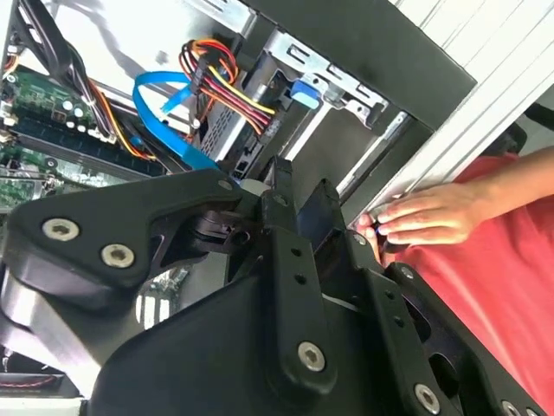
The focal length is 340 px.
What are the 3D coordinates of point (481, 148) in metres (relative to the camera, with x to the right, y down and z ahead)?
(0.296, -0.081, 0.489)

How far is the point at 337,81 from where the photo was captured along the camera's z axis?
18.6 centimetres

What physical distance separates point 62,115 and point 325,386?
33.5 cm

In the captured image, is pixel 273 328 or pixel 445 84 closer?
pixel 273 328

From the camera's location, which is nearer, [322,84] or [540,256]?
[322,84]

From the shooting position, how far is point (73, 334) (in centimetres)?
6.4

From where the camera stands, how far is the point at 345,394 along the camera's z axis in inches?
2.72

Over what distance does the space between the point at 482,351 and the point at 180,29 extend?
32.3 cm

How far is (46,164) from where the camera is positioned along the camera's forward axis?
339 mm

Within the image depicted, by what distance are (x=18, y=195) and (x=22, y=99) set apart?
0.110 meters

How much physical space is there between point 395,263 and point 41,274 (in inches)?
4.24

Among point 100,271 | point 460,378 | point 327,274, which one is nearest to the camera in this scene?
point 100,271

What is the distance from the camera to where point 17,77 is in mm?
285

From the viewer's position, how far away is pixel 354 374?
75mm

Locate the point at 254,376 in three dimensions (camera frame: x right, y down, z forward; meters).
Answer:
(-0.004, 0.032, 0.065)

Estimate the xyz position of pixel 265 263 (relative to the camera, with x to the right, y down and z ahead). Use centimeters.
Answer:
(-0.3, 1.6, 9.2)

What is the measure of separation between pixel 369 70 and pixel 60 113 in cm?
27.2

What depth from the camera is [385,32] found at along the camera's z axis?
170 millimetres

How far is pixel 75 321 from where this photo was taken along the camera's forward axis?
0.217 feet

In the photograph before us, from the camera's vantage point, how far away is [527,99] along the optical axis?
17.51 inches

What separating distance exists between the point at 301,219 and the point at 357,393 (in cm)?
9.3

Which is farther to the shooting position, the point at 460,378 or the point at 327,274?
the point at 327,274

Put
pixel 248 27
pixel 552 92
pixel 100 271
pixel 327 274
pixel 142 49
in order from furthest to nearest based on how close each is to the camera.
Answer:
pixel 552 92, pixel 142 49, pixel 248 27, pixel 327 274, pixel 100 271
